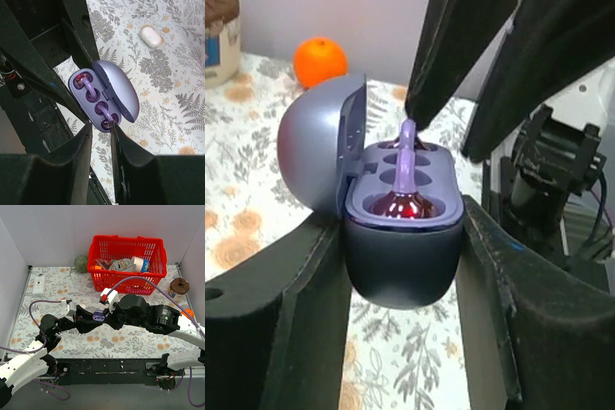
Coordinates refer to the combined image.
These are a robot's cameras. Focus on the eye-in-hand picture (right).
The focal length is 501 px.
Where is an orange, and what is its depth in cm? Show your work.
Position in the image: (320, 61)
Endpoints: (294, 70), (342, 50)
Span in the image = √((342 - 294)² + (70 - 50)²) = 52 px
True span ≈ 7.3 cm
Distance from the camera = focal length × true span / span in the image = 501 × 7.3 / 52 = 70.3 cm
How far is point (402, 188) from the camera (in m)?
0.11
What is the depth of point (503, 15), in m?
0.17
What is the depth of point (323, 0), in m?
0.76
